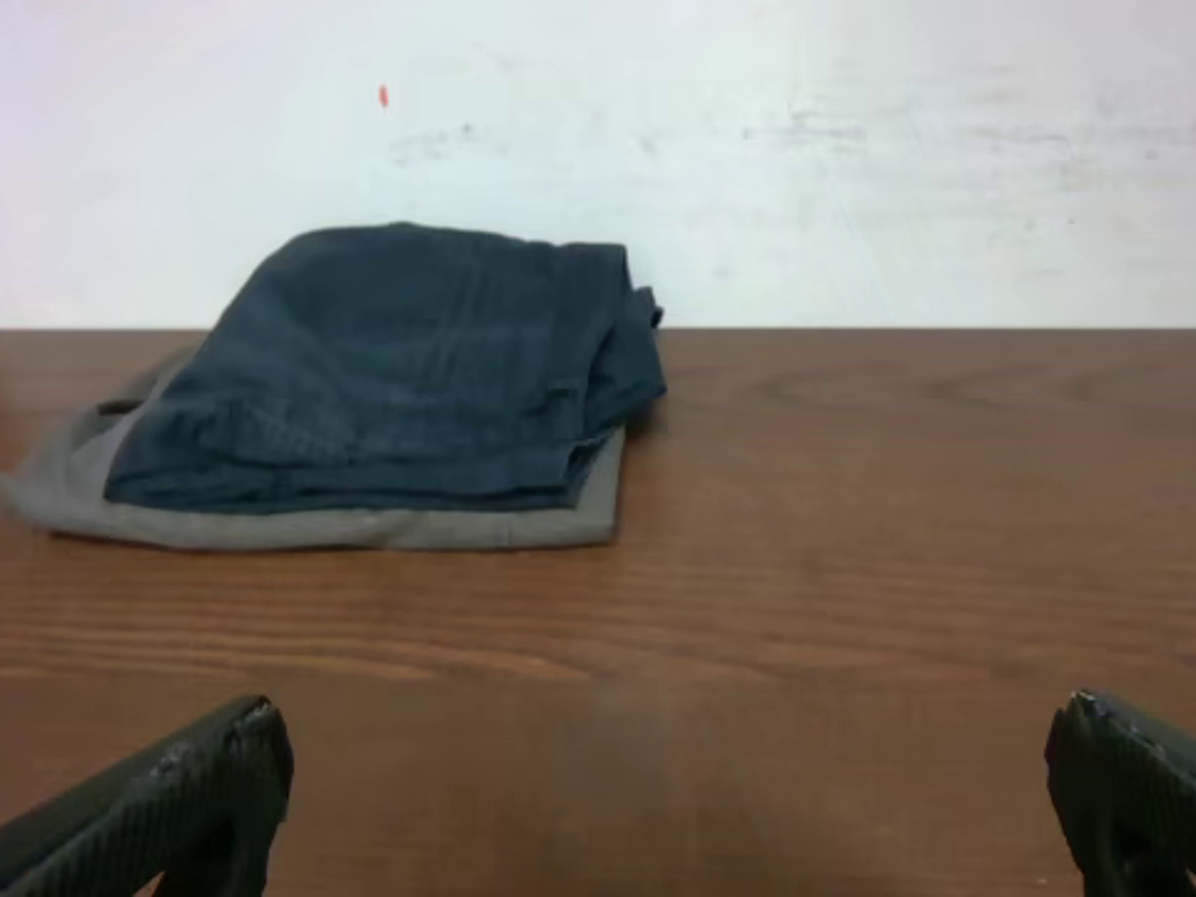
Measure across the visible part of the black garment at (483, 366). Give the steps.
Actual size ≈ 24.5 cm
Edges: (186, 370), (660, 365)
Size in pixels = √((660 - 186)² + (370 - 365)²) = 474 px
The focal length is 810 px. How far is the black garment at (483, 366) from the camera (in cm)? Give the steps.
Distance from the camera = focal length · actual size / size in pixels = 810 · 24.5 / 474 = 41.9 cm
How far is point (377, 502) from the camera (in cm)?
38.2
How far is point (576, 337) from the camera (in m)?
0.462
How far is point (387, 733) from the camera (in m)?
0.298
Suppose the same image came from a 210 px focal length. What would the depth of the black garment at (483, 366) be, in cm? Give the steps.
Distance from the camera = focal length · actual size / size in pixels = 210 · 24.5 / 474 = 10.9 cm
